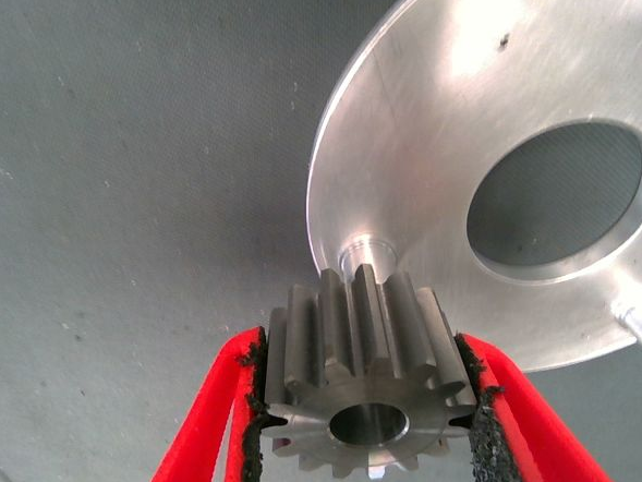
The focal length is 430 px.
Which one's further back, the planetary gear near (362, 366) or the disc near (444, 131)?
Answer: The disc
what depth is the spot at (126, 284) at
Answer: 134 mm
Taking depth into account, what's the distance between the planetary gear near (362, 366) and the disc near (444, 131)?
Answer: 61 mm
